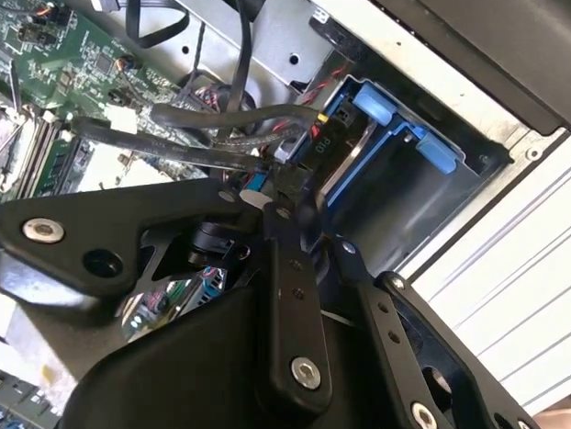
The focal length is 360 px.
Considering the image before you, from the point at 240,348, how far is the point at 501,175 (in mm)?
116

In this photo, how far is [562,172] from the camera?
0.129 metres

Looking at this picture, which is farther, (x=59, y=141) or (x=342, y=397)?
(x=59, y=141)

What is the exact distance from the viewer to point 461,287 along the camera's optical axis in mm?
339

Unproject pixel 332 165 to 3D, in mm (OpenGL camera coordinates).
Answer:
(21, 21, -158)

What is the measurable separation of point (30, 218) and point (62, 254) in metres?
0.011

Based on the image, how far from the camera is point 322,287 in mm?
113

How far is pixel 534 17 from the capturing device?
0.375 ft

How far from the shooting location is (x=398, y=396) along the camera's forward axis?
2.62 inches

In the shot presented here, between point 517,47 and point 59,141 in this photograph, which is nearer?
point 517,47

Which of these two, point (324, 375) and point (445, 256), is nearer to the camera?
point (324, 375)

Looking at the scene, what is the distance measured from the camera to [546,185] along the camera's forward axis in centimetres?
13.2

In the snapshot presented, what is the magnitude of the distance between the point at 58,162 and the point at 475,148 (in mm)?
321

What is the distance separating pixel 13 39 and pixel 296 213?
1.038 ft

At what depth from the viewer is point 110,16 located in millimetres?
284

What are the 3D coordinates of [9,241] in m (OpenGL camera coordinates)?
(-0.049, -0.005, -0.063)

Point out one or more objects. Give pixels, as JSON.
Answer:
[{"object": "black wire", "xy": [220, 116]}]

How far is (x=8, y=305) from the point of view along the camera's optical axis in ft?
0.216
